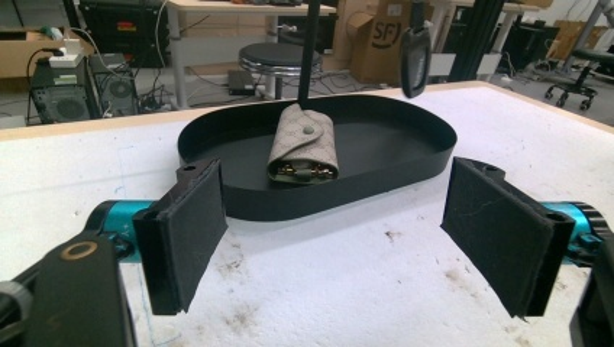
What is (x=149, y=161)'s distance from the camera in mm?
294

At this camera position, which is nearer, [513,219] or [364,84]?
[513,219]

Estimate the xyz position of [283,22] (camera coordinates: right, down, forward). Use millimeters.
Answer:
(-164, -1028, 2125)

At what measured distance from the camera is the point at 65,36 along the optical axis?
6.232 feet

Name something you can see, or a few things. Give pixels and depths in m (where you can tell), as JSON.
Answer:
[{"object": "beige key pouch", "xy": [301, 145], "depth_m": 0.281}, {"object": "black oval tray", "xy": [426, 155]}]

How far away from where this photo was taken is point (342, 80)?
2.69 meters

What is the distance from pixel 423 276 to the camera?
0.21 metres

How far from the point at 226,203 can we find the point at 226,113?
0.425 feet

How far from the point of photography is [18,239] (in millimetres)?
205

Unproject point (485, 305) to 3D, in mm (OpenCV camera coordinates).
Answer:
(114, 84, 198)

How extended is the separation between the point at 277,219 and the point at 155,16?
93.91 inches

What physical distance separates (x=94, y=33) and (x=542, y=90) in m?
3.92

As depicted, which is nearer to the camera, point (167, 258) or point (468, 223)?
point (167, 258)

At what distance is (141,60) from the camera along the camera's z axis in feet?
7.35

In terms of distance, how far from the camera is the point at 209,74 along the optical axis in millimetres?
2368

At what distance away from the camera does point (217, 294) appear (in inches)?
7.36

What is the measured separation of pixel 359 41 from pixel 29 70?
2156 millimetres

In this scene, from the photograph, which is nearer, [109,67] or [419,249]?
[419,249]
